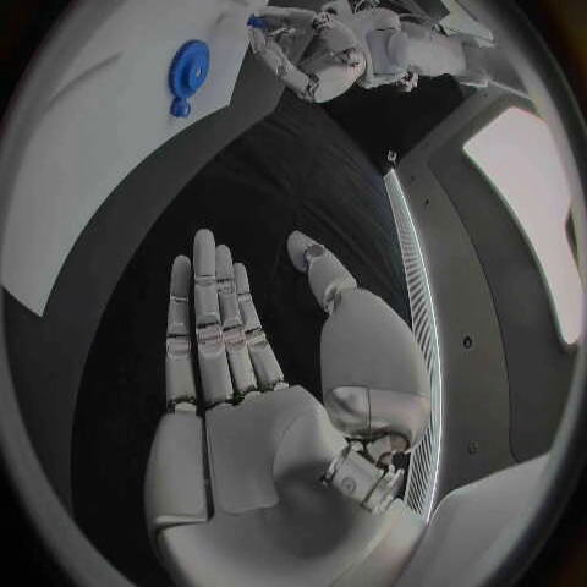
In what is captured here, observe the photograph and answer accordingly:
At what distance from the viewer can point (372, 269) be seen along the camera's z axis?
1.115 meters

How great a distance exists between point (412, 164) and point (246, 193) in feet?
8.123

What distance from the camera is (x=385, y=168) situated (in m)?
2.136

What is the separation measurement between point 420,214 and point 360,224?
109.6 cm

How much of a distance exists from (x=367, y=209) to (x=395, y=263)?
0.507 meters

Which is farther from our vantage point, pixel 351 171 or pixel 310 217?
pixel 351 171

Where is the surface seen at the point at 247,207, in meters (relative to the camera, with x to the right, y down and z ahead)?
(-0.200, -0.318, 0.707)

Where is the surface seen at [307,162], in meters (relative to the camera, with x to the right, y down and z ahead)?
(0.125, -0.784, 1.078)

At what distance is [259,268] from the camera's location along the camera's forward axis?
0.662 m

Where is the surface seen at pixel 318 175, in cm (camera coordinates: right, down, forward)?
(20.7, -70.1, 109.5)

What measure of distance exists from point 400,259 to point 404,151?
159.1cm

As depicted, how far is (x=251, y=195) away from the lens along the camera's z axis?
730 mm

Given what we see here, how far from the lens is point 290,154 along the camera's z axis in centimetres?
100.2

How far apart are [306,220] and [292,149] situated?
1.797 feet

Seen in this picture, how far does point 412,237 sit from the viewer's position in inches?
62.01

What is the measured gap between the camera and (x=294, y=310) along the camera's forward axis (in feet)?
2.225

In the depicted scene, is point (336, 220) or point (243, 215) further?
point (336, 220)

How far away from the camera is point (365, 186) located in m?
1.546

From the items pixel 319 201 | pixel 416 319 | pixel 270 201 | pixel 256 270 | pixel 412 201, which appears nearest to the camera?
pixel 256 270

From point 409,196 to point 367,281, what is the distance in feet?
5.285

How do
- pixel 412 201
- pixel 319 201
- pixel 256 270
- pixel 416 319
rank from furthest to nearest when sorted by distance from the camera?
pixel 412 201, pixel 416 319, pixel 319 201, pixel 256 270

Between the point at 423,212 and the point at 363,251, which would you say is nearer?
the point at 363,251

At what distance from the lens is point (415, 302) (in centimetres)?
135.2
